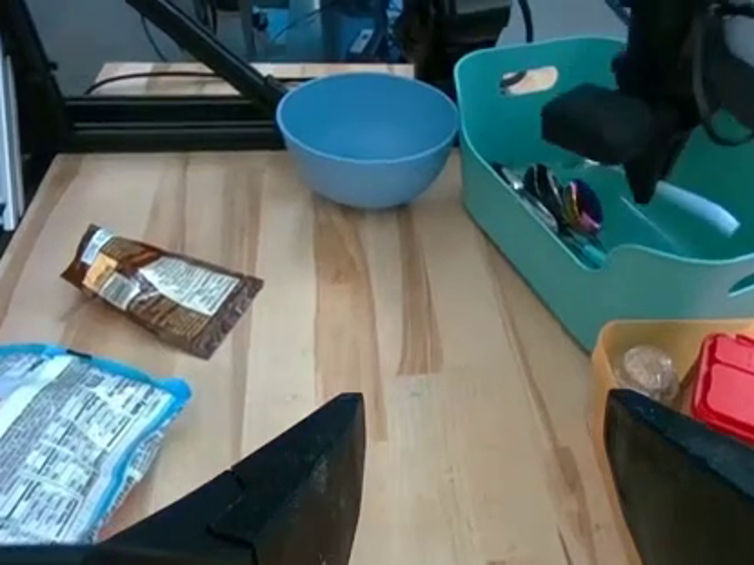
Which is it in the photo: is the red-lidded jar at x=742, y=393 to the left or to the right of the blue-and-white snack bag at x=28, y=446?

right

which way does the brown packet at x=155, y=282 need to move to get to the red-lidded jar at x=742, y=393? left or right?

right

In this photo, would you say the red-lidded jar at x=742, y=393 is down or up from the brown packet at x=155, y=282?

down

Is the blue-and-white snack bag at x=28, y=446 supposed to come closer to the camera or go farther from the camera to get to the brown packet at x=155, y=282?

farther

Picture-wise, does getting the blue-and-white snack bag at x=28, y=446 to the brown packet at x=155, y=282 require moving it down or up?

up

